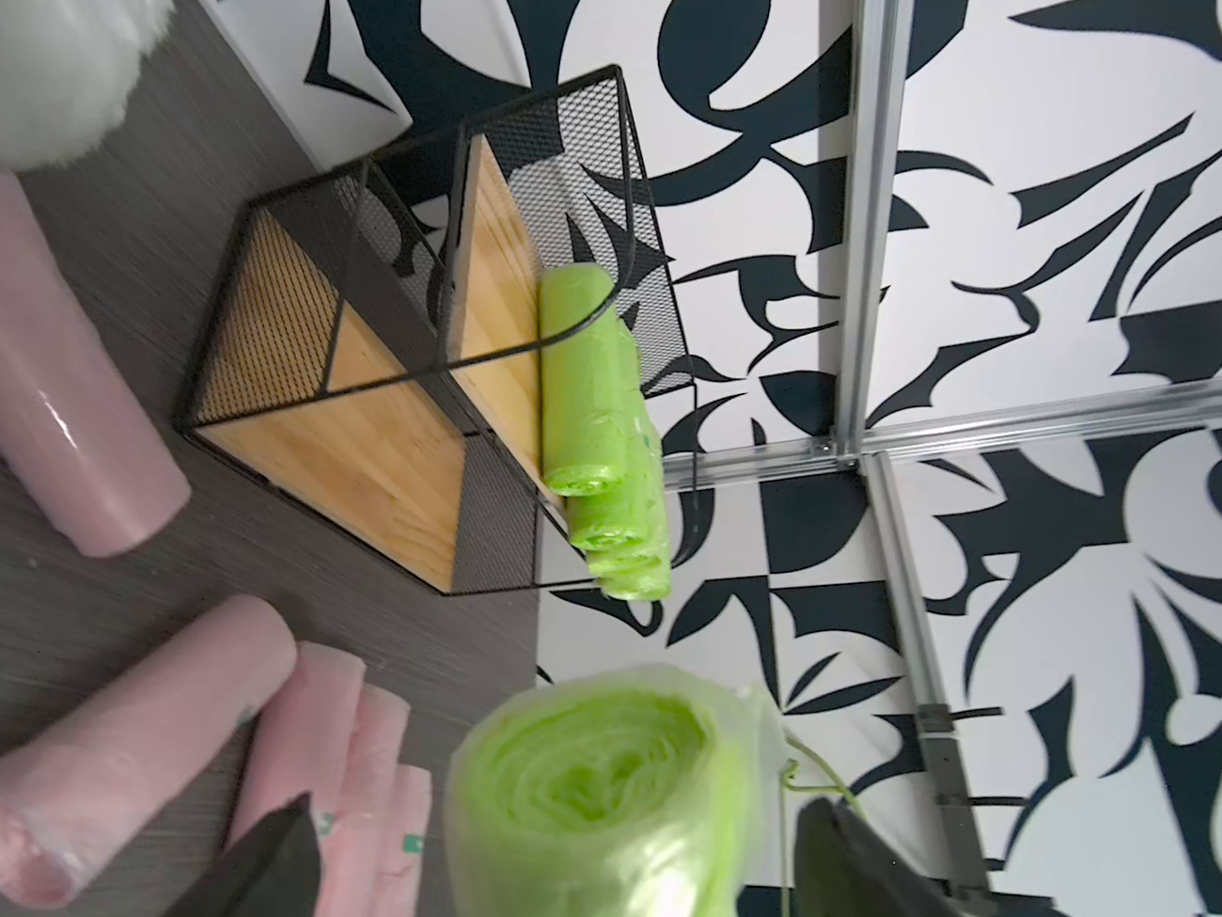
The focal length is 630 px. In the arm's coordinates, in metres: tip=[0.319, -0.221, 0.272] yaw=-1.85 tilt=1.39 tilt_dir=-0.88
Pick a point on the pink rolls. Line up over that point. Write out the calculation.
Pink rolls: at (126, 757)
Spot straight below the gripper: left of the image
Error right in the image ~ 0.099 m
Error up in the image ~ 0.027 m
Image right, in the arm's axes = (cos(yaw), sin(yaw)) = (cos(-1.85), sin(-1.85)) = (-0.276, -0.961)
Image up, in the arm's axes = (-sin(yaw), cos(yaw)) = (0.961, -0.276)
Move = error right * image right + error up * image up = 0.099 * (-0.276, -0.961) + 0.027 * (0.961, -0.276) = (-0.001, -0.103) m
New position = tip + move = (0.319, -0.221) + (-0.001, -0.103) = (0.318, -0.324) m
Length of the move = sqrt((-0.001)**2 + (-0.103)**2) = 0.103 m
Lined up before the move (within 0.02 m)? 0.103 >= 0.02, so no
